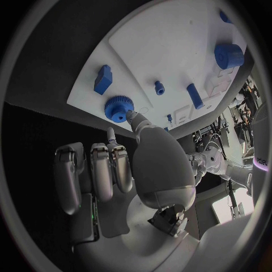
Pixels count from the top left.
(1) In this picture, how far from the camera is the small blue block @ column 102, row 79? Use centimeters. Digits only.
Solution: 6.6
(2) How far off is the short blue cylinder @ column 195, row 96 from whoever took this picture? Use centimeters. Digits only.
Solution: 9.8
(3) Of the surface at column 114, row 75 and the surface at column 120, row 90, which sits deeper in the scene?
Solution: surface at column 120, row 90
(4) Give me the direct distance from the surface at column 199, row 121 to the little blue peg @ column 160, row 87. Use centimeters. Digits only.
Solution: 46.7
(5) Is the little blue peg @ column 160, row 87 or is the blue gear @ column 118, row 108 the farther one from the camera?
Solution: blue gear
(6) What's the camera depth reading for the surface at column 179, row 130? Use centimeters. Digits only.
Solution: 44.2
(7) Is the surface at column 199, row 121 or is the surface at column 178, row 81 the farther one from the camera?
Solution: surface at column 199, row 121
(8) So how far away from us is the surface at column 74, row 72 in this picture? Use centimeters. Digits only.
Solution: 7.0
